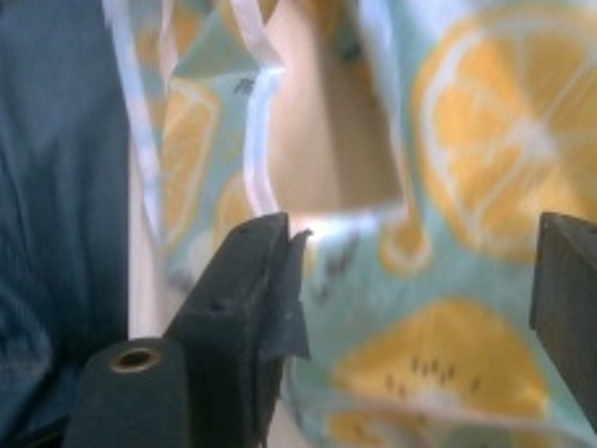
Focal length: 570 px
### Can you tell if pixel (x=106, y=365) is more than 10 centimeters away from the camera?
No.

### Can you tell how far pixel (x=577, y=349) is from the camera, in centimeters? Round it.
Roughly 8 centimeters.

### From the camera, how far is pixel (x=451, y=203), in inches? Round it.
Roughly 7 inches.

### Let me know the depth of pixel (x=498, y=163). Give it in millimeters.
Roughly 168 millimeters.

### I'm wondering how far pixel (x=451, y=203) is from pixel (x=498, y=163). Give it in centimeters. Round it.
Roughly 2 centimeters.

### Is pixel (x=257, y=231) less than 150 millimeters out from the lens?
Yes.

